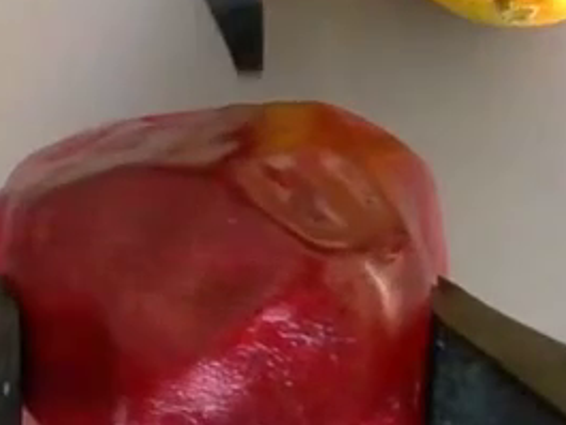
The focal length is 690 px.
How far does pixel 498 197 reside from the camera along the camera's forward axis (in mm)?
150

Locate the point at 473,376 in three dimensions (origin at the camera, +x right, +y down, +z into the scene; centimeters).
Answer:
(2.1, 1.9, 8.6)

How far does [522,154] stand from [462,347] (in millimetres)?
74

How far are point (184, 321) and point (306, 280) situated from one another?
0.016m

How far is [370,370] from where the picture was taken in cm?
9.1

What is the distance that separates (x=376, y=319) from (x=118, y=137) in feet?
0.151

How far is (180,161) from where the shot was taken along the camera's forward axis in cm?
9.4

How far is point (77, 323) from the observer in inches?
3.49

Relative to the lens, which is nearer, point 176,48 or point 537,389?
point 537,389

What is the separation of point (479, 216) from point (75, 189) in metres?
0.086

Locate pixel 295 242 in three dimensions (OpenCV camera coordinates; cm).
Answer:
(0.1, 0.4, 8.9)

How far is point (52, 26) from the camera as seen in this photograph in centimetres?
15.8

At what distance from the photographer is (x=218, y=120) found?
105 mm

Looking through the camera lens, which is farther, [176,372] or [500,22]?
[500,22]

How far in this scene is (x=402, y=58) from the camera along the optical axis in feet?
0.516

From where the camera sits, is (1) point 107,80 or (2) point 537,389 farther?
(1) point 107,80

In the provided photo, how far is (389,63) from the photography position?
15.7 centimetres
